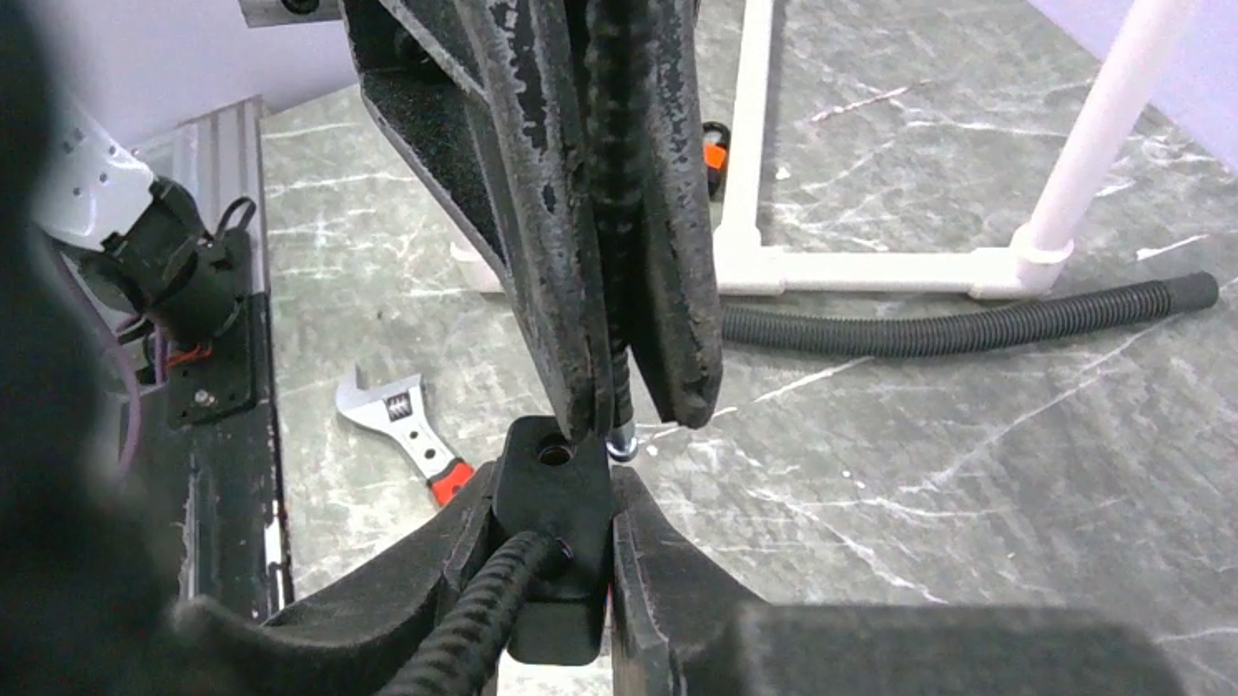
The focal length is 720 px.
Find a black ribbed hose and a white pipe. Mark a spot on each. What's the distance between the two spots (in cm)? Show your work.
Black ribbed hose: pixel (1042, 319), depth: about 44.8 cm
White pipe: pixel (1057, 210), depth: about 41.3 cm
Offset in the image plane: about 6.1 cm
Depth offset = 44.8 - 41.3 = 3.5 cm
Straight-line distance = sqrt(offset in the image plane^2 + depth offset^2) = sqrt(6.1^2 + 3.5^2) = 7.0 cm
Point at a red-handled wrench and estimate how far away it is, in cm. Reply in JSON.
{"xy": [381, 409], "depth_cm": 52.2}
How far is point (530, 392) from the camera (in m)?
0.518
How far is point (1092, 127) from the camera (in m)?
0.365
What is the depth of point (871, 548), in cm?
42.0
